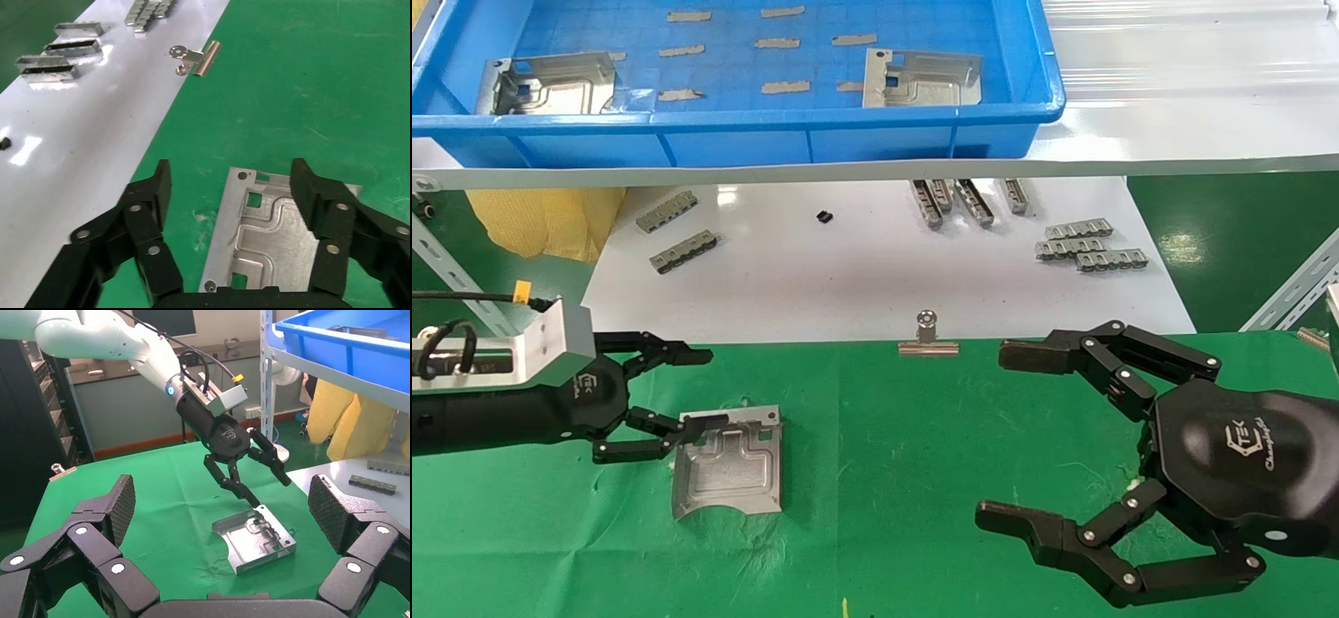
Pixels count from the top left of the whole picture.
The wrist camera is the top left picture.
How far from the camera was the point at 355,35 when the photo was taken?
368mm

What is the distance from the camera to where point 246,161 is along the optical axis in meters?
0.278

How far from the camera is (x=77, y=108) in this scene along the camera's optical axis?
1.761ft

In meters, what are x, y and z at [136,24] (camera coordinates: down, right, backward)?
(-0.302, -0.160, -0.653)

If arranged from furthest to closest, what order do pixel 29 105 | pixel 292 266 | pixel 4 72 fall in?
pixel 4 72, pixel 29 105, pixel 292 266

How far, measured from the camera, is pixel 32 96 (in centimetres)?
58.6

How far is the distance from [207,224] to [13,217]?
34.2 cm

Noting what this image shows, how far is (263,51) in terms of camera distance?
14.66 inches

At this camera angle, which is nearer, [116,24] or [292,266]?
[292,266]

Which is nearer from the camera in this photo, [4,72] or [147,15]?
[147,15]

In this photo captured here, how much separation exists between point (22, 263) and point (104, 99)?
30.5 centimetres

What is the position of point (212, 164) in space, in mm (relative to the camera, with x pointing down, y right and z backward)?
(11, 8, -281)

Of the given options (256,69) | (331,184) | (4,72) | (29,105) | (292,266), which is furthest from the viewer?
(4,72)

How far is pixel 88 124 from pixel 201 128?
28.7 centimetres

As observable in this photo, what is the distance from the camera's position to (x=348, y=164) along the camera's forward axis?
0.855 ft

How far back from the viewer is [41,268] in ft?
1.209

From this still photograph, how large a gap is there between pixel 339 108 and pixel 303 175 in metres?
0.193

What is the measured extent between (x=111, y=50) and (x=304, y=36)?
43.3 centimetres

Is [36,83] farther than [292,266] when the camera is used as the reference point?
Yes

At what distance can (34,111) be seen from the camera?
55.7cm

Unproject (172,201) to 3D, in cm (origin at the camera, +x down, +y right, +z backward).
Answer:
(4.5, -3.1, -26.5)

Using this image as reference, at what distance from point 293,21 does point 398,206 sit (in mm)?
296

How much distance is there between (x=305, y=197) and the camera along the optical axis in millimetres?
137
